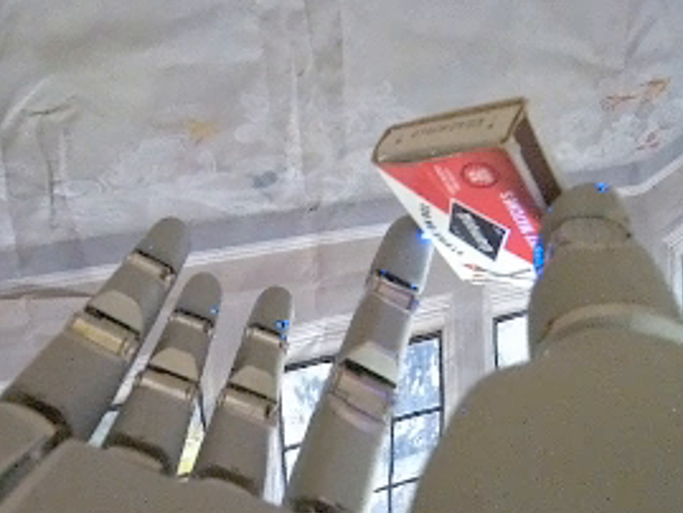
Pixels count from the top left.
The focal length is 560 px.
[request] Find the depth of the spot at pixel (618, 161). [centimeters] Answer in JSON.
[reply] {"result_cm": 66.1}
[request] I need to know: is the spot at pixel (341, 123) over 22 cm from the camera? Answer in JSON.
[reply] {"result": true}
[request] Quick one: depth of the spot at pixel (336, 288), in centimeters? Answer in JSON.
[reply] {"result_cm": 48.4}
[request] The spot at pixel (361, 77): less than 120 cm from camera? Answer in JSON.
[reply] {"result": true}
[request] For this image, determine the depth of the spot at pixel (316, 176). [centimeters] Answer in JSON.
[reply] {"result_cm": 47.2}
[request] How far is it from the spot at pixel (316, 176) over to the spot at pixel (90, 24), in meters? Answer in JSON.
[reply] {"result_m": 0.191}
